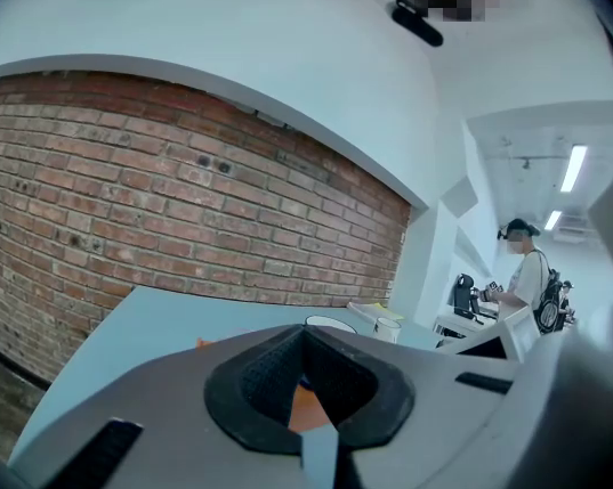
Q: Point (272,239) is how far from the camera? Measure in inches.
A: It's 24.0 in away.
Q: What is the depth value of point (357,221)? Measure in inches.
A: 31.4 in from the camera.
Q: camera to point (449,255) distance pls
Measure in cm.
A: I'd estimate 98.4 cm.
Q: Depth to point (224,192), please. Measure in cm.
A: Point (224,192) sits about 51.1 cm away.
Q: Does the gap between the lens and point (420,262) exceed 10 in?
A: yep
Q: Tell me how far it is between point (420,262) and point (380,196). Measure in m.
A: Roughly 0.445 m.
